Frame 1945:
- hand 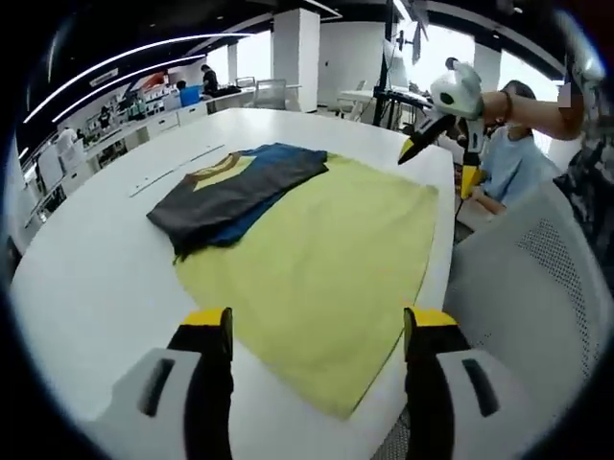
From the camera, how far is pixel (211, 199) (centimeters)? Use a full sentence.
From the lens, pixel (211, 199) is about 28.5 centimetres away.
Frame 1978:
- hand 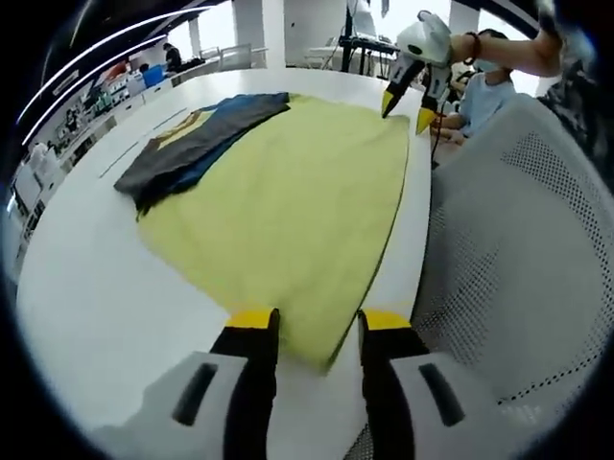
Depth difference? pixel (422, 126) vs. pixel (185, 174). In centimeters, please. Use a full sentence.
The front-to-back separation from pixel (185, 174) back to pixel (422, 126) is 6.7 centimetres.
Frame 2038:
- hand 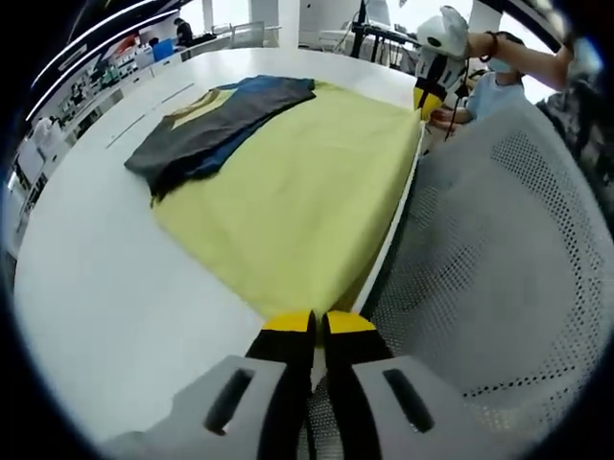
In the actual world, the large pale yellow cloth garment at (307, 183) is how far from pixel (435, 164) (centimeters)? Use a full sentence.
The 3D distance between the large pale yellow cloth garment at (307, 183) and pixel (435, 164) comes to 15.5 centimetres.
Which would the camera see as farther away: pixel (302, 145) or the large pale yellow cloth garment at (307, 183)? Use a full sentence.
Of pixel (302, 145) and the large pale yellow cloth garment at (307, 183), the one sitting further away is pixel (302, 145).
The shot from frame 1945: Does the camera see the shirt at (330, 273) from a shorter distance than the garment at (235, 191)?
Yes
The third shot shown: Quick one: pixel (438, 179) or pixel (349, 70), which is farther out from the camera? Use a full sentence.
Of pixel (349, 70) and pixel (438, 179), the one farther from the camera is pixel (349, 70).
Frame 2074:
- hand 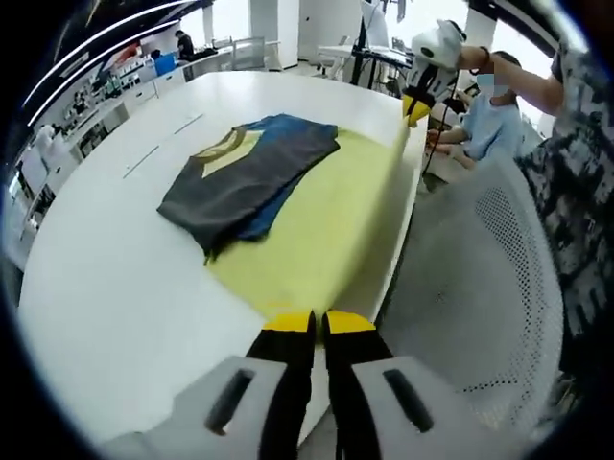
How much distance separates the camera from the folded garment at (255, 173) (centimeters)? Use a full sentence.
From the look of it, the folded garment at (255, 173) is 30.5 centimetres from the camera.
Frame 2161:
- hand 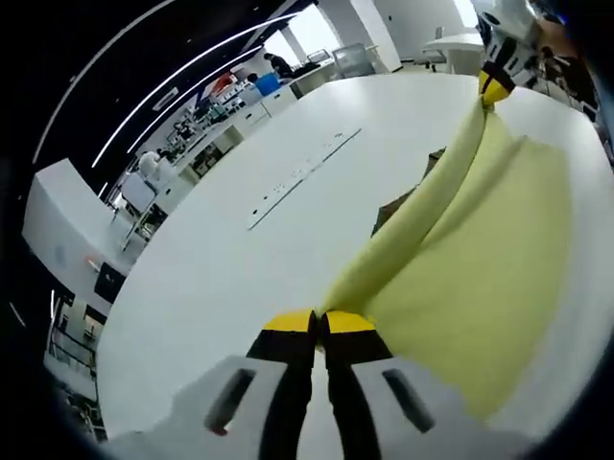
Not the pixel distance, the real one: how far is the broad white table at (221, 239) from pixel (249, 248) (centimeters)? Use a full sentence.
distance from the broad white table at (221, 239) to pixel (249, 248) is roughly 9.9 centimetres
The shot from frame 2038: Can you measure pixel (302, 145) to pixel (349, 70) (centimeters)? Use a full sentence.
distance from pixel (302, 145) to pixel (349, 70) is roughly 39.1 centimetres
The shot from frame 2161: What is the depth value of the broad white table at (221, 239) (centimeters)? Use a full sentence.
Relative to the camera, the broad white table at (221, 239) sits at a depth of 36.0 centimetres.
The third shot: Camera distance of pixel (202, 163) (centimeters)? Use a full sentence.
Pixel (202, 163) appears at a camera distance of 19.8 centimetres.
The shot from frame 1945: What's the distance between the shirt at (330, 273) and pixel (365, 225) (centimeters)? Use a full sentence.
Going straight from the shirt at (330, 273) to pixel (365, 225) covers 9.0 centimetres.
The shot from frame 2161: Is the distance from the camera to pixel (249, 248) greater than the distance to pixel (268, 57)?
No
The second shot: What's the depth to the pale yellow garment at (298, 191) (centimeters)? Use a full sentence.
The camera is separated from the pale yellow garment at (298, 191) by 18.8 centimetres.
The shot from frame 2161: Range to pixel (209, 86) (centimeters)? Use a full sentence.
Measured from the camera, pixel (209, 86) is 446.1 centimetres away.
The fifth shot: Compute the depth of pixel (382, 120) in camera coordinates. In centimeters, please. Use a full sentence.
The depth at pixel (382, 120) is 36.3 centimetres.
